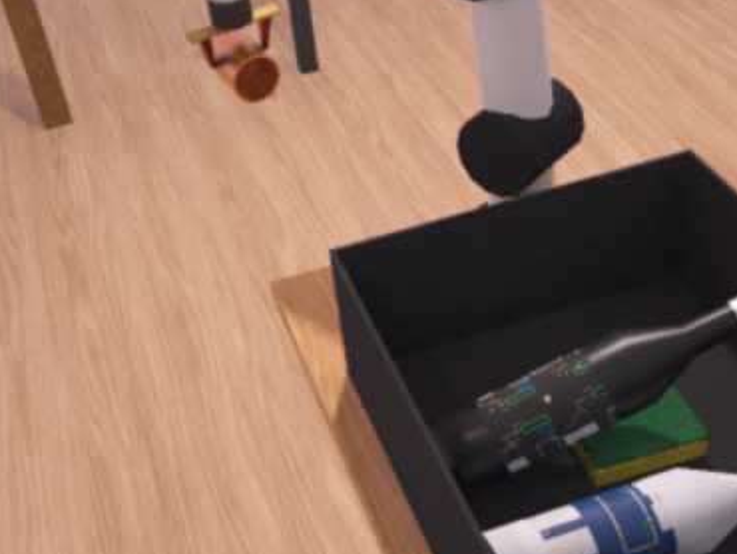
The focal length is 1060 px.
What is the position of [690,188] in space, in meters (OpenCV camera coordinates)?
(0.342, -0.094, 1.135)

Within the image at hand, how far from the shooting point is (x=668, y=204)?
115.3 centimetres

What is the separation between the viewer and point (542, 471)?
101.8cm

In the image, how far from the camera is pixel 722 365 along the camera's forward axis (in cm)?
110.5

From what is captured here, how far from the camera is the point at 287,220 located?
282.8 centimetres

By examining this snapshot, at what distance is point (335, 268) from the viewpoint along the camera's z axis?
1037 millimetres

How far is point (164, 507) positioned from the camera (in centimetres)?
210.5

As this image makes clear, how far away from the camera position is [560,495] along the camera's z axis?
99.3 centimetres

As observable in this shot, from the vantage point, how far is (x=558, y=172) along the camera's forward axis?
2.880 meters

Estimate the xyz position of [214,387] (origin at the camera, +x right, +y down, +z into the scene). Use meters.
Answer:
(-0.346, 0.248, 2.359)

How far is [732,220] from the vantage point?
1071 millimetres

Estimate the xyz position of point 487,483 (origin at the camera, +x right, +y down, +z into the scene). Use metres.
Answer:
(0.110, 0.191, 0.973)
